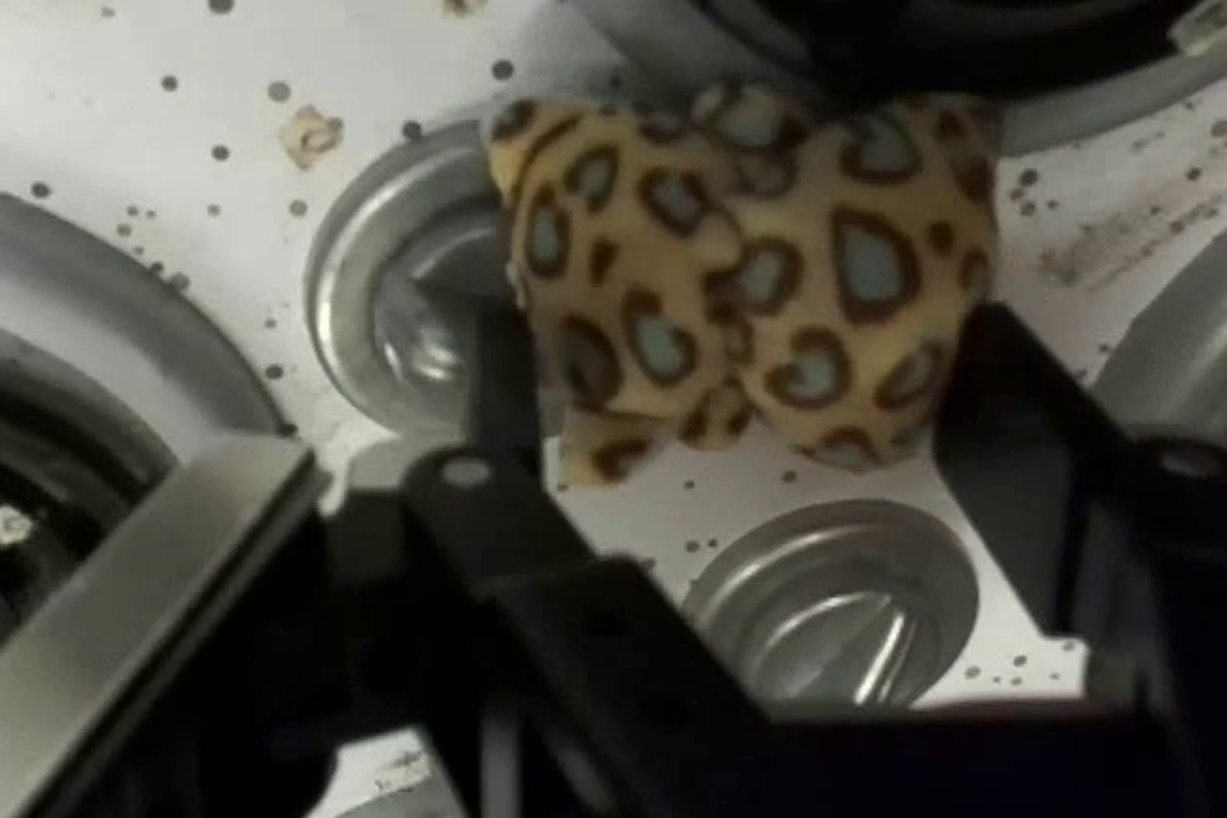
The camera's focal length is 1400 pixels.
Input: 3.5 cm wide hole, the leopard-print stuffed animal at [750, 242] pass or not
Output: Nope.
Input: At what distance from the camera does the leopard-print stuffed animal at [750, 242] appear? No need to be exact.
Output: Approximately 15 cm.
